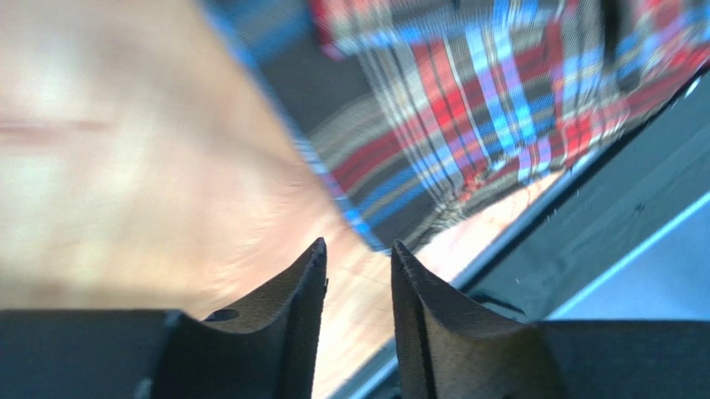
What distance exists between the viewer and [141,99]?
0.16m

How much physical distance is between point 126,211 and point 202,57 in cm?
9.4

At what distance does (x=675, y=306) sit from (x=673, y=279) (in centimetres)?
7.5

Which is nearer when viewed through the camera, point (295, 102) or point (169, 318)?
point (169, 318)

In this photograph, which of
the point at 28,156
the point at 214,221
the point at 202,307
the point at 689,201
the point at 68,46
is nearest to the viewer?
the point at 68,46

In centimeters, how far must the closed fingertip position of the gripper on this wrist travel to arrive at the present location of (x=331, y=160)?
6.6

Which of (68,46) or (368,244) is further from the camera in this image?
(368,244)

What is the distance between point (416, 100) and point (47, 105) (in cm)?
16.7

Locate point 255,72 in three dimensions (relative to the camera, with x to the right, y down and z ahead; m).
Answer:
(-0.047, -0.058, 0.160)

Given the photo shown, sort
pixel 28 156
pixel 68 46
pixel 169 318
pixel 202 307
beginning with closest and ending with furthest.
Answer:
1. pixel 169 318
2. pixel 68 46
3. pixel 28 156
4. pixel 202 307

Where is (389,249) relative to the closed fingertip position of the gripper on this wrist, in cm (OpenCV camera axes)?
(2.2, 1.4, 10.3)

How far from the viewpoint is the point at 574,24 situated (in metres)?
0.18

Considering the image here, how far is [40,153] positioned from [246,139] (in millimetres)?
90

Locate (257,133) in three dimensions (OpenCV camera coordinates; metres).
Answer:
(-0.051, -0.035, 0.181)

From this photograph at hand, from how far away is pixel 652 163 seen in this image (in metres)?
0.26

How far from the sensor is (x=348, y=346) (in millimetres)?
318

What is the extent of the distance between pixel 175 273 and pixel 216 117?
10.9 centimetres

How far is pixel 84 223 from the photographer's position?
18.8 centimetres

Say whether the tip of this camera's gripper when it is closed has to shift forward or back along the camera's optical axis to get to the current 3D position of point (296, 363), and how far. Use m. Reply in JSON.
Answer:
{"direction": "back", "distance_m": 0.075}

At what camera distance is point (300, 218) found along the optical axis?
220mm

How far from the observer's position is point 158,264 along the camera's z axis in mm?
215

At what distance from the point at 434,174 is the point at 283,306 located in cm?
16.3

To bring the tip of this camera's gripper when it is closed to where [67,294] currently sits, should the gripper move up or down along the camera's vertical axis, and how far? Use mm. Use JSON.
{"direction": "down", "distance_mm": 36}

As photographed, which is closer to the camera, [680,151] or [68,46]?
[68,46]

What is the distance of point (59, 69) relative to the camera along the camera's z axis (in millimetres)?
144

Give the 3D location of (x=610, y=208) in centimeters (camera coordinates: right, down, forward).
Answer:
(19.7, 0.4, 28.0)

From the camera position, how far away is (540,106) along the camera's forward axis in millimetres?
211
